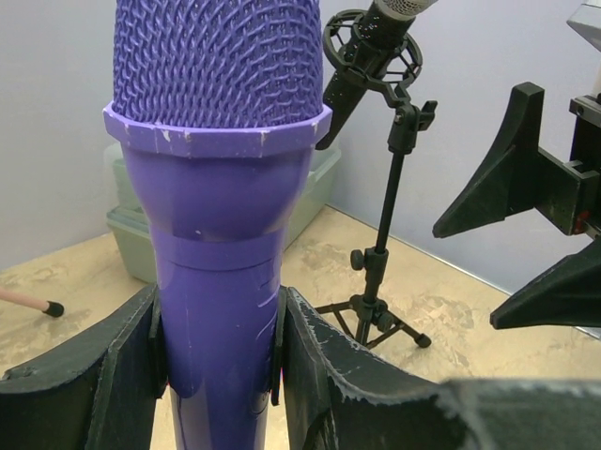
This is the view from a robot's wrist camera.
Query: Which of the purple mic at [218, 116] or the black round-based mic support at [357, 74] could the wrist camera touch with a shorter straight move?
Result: the purple mic
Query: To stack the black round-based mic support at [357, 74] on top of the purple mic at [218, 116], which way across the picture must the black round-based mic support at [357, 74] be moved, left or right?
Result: left
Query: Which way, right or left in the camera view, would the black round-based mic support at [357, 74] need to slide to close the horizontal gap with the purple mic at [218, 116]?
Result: left
